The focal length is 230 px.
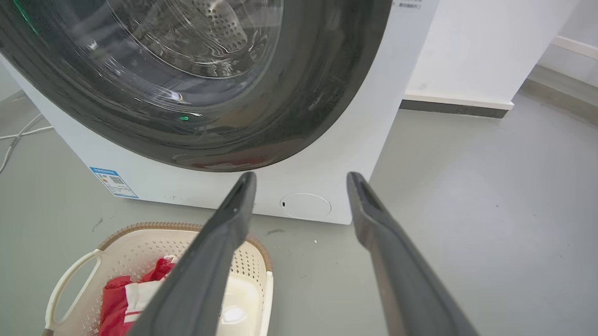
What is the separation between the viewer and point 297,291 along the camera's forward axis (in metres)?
0.480

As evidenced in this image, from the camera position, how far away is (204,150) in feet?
1.182

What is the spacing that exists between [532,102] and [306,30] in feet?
4.408

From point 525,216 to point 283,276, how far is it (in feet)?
2.171

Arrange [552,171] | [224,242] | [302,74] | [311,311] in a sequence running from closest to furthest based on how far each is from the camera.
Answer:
[224,242]
[302,74]
[311,311]
[552,171]

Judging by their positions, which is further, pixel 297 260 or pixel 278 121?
pixel 297 260

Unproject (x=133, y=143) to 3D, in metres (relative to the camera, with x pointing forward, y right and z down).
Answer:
(0.371, -0.264, -0.036)

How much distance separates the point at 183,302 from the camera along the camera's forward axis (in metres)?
0.061

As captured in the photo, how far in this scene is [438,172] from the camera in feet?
2.346

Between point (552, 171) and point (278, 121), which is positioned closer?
point (278, 121)

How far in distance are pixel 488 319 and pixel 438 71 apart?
2.561ft

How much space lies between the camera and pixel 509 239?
1.823 feet

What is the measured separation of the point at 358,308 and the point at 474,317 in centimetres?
23.1

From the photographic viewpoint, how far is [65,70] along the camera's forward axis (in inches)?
12.08

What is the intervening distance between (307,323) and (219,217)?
1.496 feet

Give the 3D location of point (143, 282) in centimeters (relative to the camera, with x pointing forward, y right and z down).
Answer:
(42.2, -28.6, 21.8)

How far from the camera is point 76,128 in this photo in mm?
424

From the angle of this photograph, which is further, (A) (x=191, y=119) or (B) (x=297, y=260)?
(B) (x=297, y=260)

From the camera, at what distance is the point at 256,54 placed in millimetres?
300

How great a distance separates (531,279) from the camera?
0.489 meters

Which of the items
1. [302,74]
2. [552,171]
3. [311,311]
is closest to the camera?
[302,74]

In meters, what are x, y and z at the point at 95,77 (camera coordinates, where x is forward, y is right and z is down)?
(0.320, -0.287, -0.127)

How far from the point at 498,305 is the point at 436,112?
28.60 inches
